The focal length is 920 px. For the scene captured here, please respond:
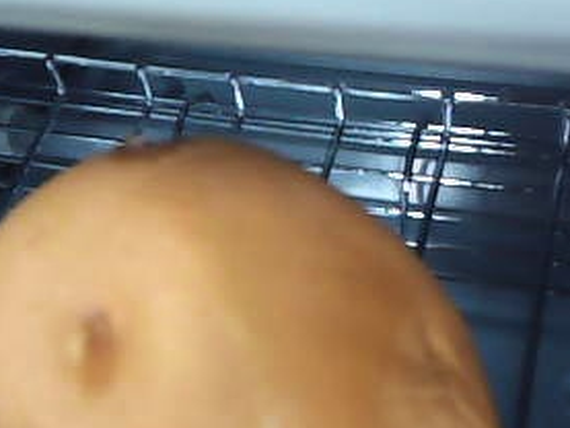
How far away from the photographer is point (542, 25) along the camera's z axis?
6.5 cm

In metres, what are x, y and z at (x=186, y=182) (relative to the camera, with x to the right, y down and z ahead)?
(-0.009, -0.003, 0.087)

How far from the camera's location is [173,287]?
0.262 feet

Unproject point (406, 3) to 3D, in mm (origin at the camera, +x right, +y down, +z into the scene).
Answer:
(8, -15, 65)

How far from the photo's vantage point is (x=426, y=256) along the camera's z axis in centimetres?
24.4

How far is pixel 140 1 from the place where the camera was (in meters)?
0.067

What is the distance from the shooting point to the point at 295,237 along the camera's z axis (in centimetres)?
8.5

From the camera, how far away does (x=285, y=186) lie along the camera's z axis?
0.298ft

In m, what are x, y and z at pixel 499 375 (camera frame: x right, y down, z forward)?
(0.052, 0.039, 0.225)

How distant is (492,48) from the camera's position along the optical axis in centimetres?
6.8

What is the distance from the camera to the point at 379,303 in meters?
0.086

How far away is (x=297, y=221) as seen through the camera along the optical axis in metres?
0.087
